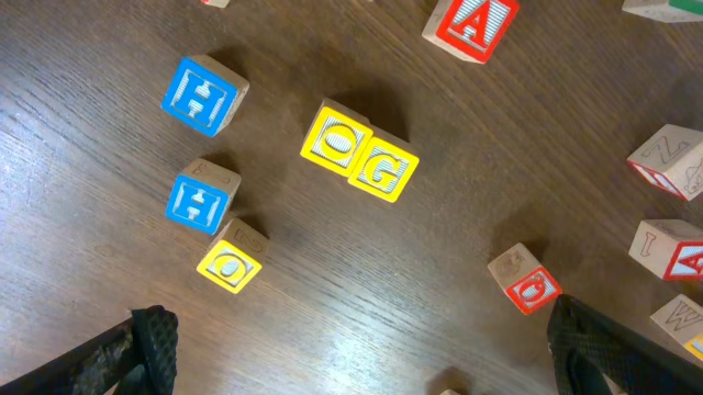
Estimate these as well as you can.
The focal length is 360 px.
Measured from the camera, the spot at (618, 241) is 261 mm away.
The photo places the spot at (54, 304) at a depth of 266 mm.
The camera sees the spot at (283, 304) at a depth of 272 mm.
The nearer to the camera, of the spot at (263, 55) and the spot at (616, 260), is the spot at (263, 55).
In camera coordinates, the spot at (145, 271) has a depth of 257 mm.
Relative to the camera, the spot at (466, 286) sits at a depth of 272 mm.
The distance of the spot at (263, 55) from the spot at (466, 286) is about 215 mm.
